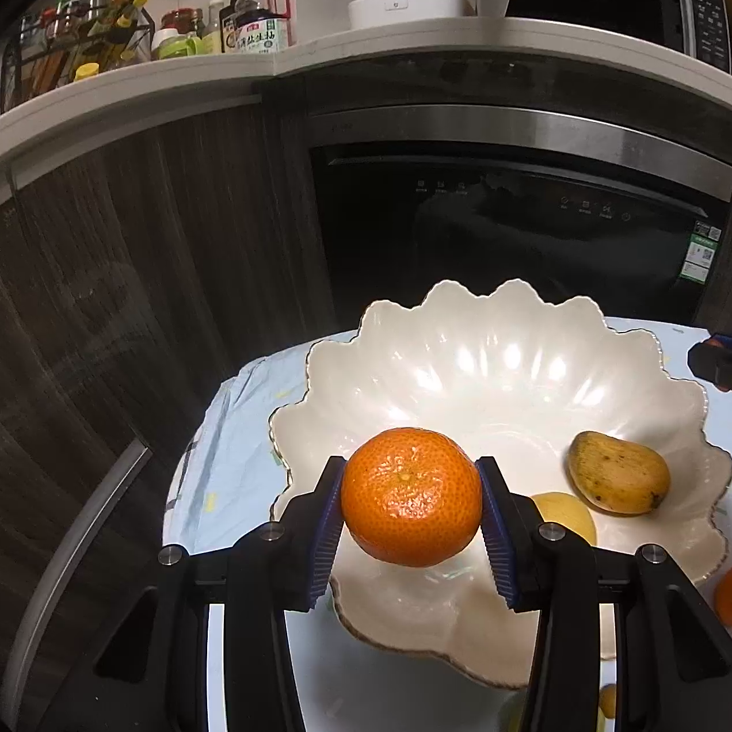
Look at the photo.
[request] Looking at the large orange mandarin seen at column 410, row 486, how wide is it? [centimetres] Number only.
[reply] 4.1
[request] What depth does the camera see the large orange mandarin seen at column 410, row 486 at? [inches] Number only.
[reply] 3.7
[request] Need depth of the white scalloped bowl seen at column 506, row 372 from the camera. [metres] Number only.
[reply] 0.284
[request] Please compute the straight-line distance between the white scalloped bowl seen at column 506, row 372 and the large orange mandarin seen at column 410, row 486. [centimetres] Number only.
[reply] 20.8
